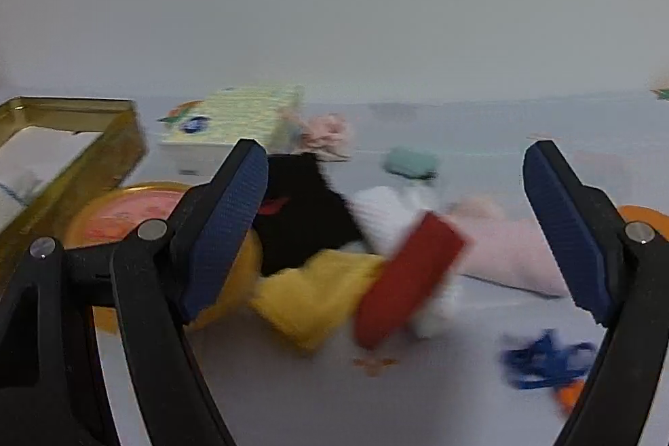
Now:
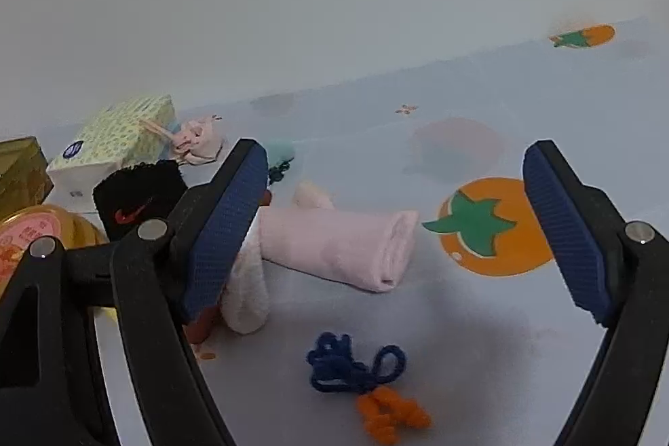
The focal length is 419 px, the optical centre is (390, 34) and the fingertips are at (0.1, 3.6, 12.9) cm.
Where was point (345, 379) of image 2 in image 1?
[544, 375]
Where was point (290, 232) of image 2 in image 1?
[469, 240]
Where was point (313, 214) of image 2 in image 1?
[490, 223]
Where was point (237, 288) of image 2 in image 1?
[424, 293]
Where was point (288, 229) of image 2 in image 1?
[465, 236]
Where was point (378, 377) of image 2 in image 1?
[571, 371]
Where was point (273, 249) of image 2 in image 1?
[446, 256]
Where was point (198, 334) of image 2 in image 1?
[369, 336]
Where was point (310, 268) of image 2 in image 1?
[489, 275]
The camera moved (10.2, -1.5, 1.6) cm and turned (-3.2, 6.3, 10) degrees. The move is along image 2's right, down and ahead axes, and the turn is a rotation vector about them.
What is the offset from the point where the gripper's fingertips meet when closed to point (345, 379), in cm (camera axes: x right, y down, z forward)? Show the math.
Same point in image 1: (544, 375)
Lens distortion: too large to triangulate
Estimated depth ≈ 14.1 cm
Right of the camera ≈ -2.0 cm
Down from the camera ≈ 15.7 cm
From the fingertips = (right, down, depth) − fingertips = (-2.0, 15.7, 14.1) − (0.1, 3.6, 12.9) = (-2.1, 12.1, 1.2) cm
Between the fingers? no
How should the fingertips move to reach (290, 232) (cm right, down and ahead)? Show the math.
Same point in image 1: (469, 240)
Lens distortion: too large to triangulate
Estimated depth ≈ 22.7 cm
Right of the camera ≈ -6.0 cm
Down from the camera ≈ 11.9 cm
From the fingertips = (right, down, depth) − fingertips = (-6.0, 11.9, 22.7) − (0.1, 3.6, 12.9) = (-6.1, 8.3, 9.8) cm
Between the fingers? no
